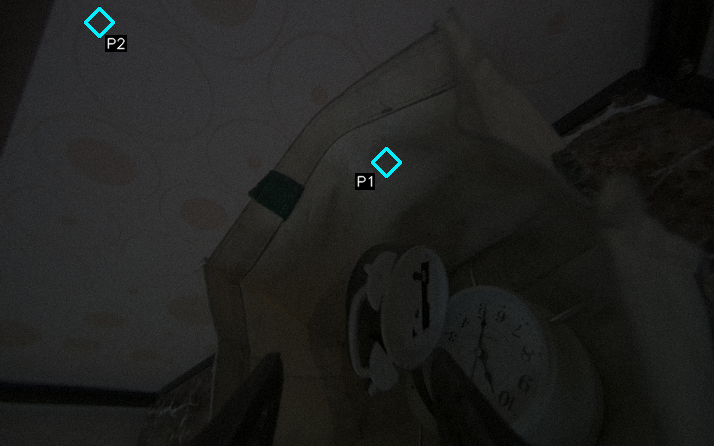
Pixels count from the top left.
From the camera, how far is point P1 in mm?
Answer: 244 mm.
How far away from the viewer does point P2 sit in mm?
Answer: 199 mm.
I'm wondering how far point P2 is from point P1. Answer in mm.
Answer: 257 mm.
